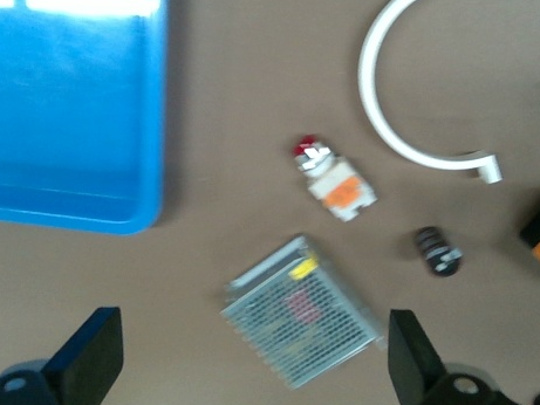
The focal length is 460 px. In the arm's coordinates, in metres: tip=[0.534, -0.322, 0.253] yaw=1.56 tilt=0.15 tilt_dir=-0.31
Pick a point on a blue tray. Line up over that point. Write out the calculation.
Blue tray: pixel (36, 11)
Spot straight below the gripper: (284, 165)
Offset right in the image ≈ -0.214 m
Offset up in the image ≈ 0.142 m
Image right, in the arm's axes = (cos(yaw), sin(yaw)) = (cos(1.56), sin(1.56)) = (0.011, 1.000)
Image up, in the arm's axes = (-sin(yaw), cos(yaw)) = (-1.000, 0.011)
Move = offset right · image right + offset up · image up = -0.214 · (0.011, 1.000) + 0.142 · (-1.000, 0.011) = (-0.144, -0.212) m
Goal = tip + move = (0.534, -0.322) + (-0.144, -0.212) = (0.390, -0.534) m
Length of the move = √((-0.144)² + (-0.212)²) = 0.256 m
Lined up before the move (within 0.02 m)? 0.256 ≥ 0.02, so no
